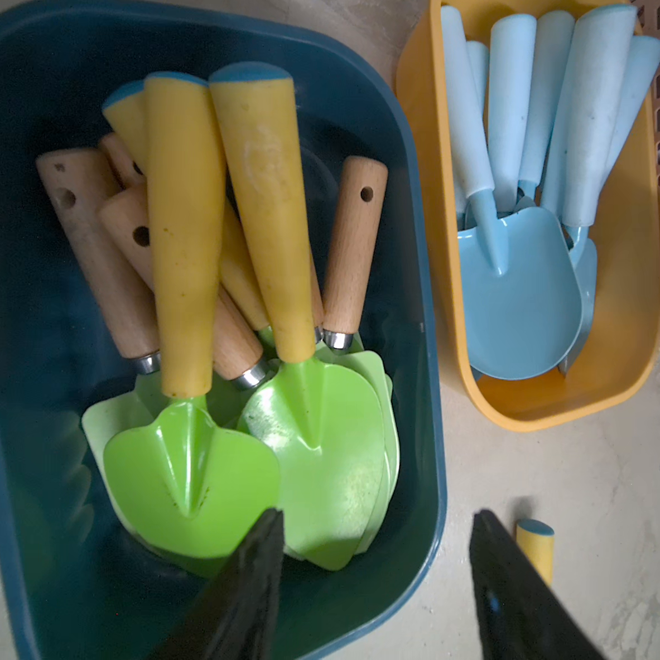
- How much lateral travel brings the tool tip in line with the teal box at (434, 396)? Give it in inches. Tell me briefly.
- Roughly 0.9 inches right.
- How far must I push the gripper forward so the fingertips line up with the teal box at (434, 396)? Give it in inches. Tell me briefly.
- I'd say 3.1 inches.
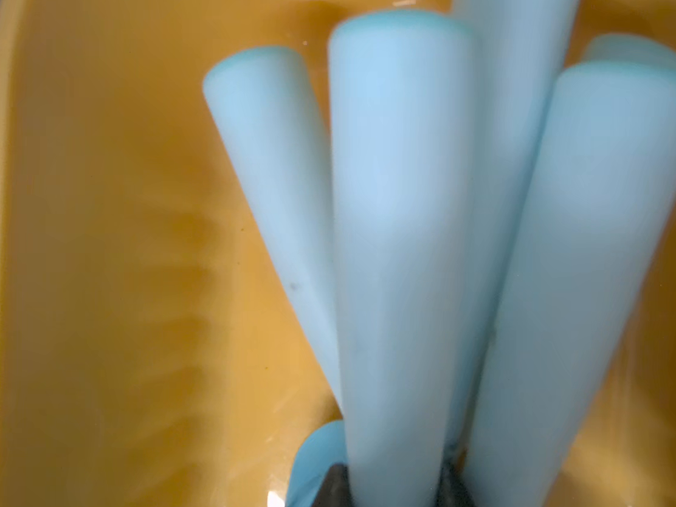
- How much lateral travel brings the tool tip in line with the yellow plastic box at (96, 281)? Give it in inches. Tell me briefly.
- Roughly 2.8 inches left.
- How far must I push the gripper forward so the fingertips line up with the yellow plastic box at (96, 281)? Give it in inches. Tell me briefly.
- I'd say 0.9 inches.
